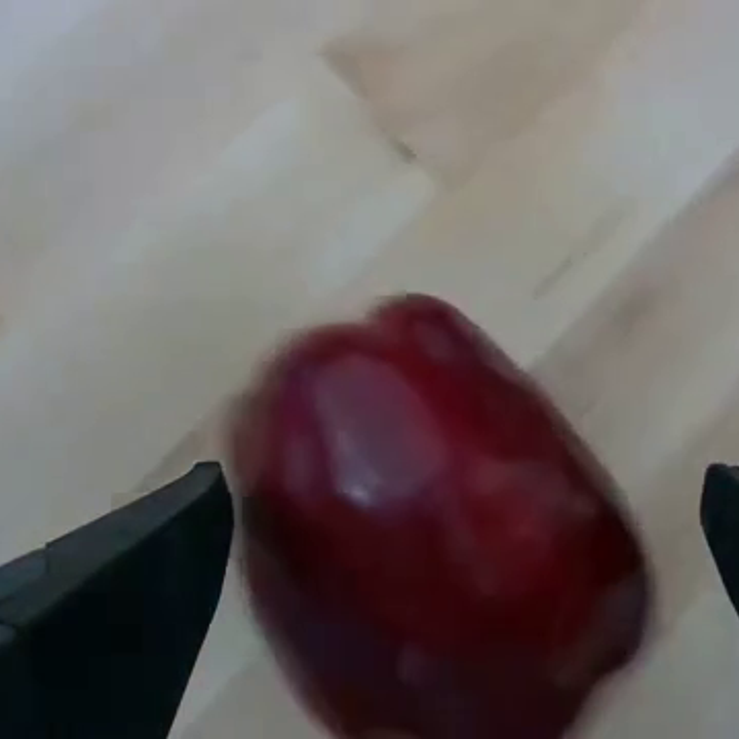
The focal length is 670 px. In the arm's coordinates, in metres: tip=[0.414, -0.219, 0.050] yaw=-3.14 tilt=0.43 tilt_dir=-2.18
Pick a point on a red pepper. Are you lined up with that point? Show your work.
Red pepper: pixel (444, 557)
Where the gripper would land: (399, 456)
Gap right in the image ≈ -0.006 m (measured parallel to the ground, though from here the point appears right of the landing spot)
Gap up in the image ≈ -0.010 m
Image right, in the arm's axes = (cos(yaw), sin(yaw)) = (cos(-3.14), sin(-3.14)) = (-1.000, -0.002)
Image up, in the arm's axes = (-sin(yaw), cos(yaw)) = (0.002, -1.000)
Move = gap right · image right + gap up · image up = -0.006 · (-1.000, -0.002) + (-0.010) · (0.002, -1.000) = (0.006, 0.010) m
Goal = tip + move = (0.414, -0.219) + (0.006, 0.010) = (0.420, -0.209) m
Distance to move = √(0.006² + 0.010²) = 0.012 m
Lined up (within 0.02 m)? 0.012 < 0.02, so yes
